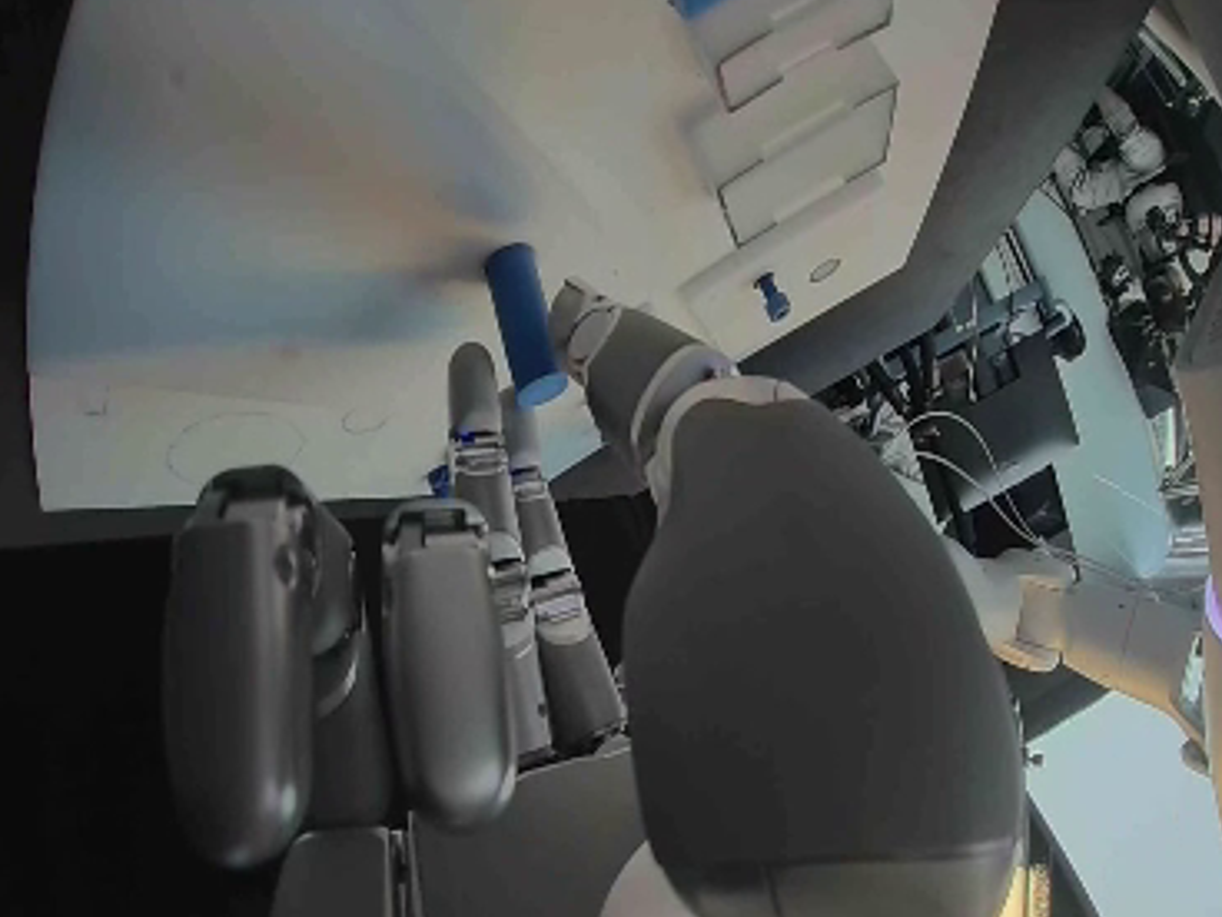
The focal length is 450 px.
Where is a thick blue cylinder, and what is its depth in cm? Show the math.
Pixel: (513, 274)
Endpoints: (505, 246), (544, 400)
Apparent size = √((544 - 505)² + (400 - 246)²) = 159 px
Actual size ≈ 4.4 cm
Depth = focal length · actual size / apparent size = 450 · 4.4 / 159 = 12.5 cm
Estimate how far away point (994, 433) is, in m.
1.222
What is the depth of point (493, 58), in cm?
8.1
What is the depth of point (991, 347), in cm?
123.8
